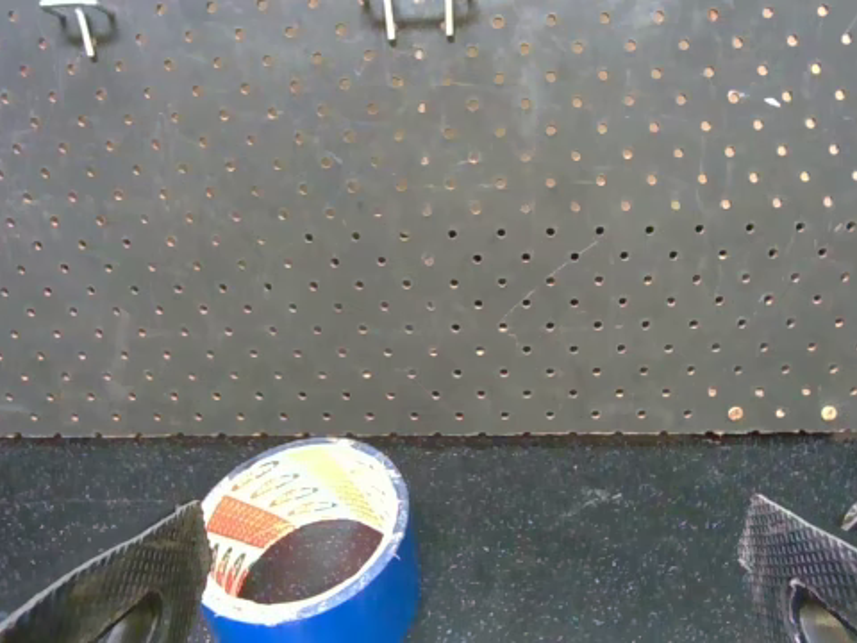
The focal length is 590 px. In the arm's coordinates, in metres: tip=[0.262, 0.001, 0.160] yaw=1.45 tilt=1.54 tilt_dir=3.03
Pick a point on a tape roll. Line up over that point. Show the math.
Tape roll: at (318, 484)
Spot straight below the gripper: below the image
Offset right in the image ≈ -0.079 m
Offset up in the image ≈ 0.123 m
Image right, in the arm's axes = (cos(yaw), sin(yaw)) = (cos(1.45), sin(1.45)) = (0.121, 0.993)
Image up, in the arm's axes = (-sin(yaw), cos(yaw)) = (-0.993, 0.121)
Move = offset right × image right + offset up × image up = -0.079 × (0.121, 0.993) + 0.123 × (-0.993, 0.121) = (-0.132, -0.064) m
New position = tip + move = (0.262, 0.001) + (-0.132, -0.064) = (0.130, -0.063) m
Distance to move = √((-0.132)² + (-0.064)²) = 0.147 m
Lined up to begin with (within 0.02 m)? 0.147 ≥ 0.02, so no
